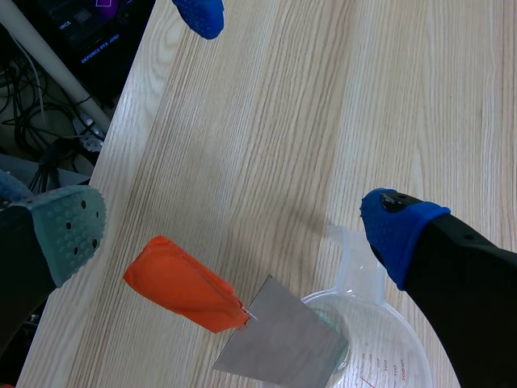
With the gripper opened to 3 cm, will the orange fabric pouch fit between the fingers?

yes

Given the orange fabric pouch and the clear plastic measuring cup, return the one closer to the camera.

The orange fabric pouch, by the look of it.

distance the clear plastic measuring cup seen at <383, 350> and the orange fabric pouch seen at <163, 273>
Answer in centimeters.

Looks like 16.1 cm.

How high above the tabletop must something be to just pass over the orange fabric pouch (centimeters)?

It reaches 16.3 cm.

